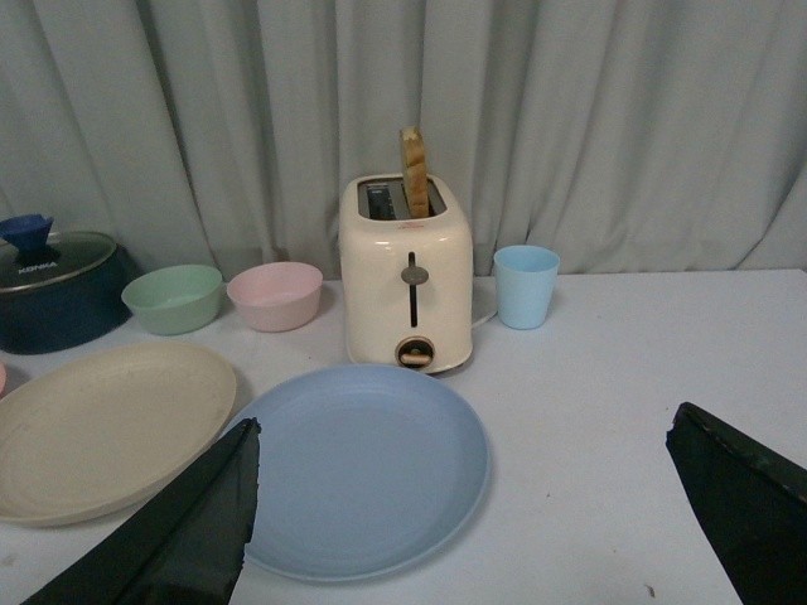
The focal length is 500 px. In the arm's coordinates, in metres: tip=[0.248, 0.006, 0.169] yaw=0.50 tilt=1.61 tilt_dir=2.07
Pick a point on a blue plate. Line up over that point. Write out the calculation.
Blue plate: at (373, 472)
Spot straight below the gripper: below the picture
Error right in the picture ≈ -0.042 m
Error up in the picture ≈ 0.232 m
Picture right, in the arm's axes = (cos(yaw), sin(yaw)) = (cos(0.50), sin(0.50)) = (0.878, 0.479)
Picture up, in the arm's axes = (-sin(yaw), cos(yaw)) = (-0.479, 0.878)
Move = error right × picture right + error up × picture up = -0.042 × (0.878, 0.479) + 0.232 × (-0.479, 0.878) = (-0.148, 0.184) m
New position = tip + move = (0.248, 0.006) + (-0.148, 0.184) = (0.100, 0.190) m
Length of the move = √((-0.148)² + 0.184²) = 0.236 m
Already lined up (within 0.02 m)? 0.236 ≥ 0.02, so no
